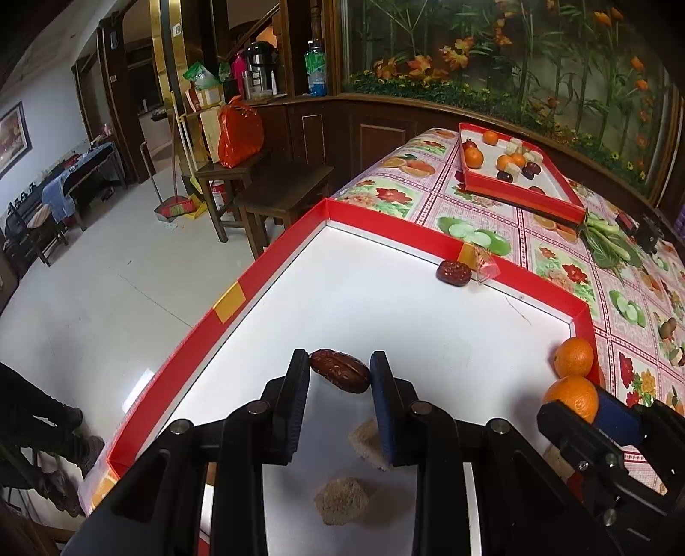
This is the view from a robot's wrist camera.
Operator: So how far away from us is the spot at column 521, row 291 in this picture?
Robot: roughly 18.5 centimeters
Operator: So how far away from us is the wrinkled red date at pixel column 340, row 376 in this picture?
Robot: roughly 11.0 centimeters
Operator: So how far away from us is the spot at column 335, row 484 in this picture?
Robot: roughly 10.0 centimeters
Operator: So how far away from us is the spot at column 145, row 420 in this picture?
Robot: roughly 10.9 centimeters
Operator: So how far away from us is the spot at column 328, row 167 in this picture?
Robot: roughly 112.0 centimeters
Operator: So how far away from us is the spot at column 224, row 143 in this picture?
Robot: roughly 102.2 centimeters
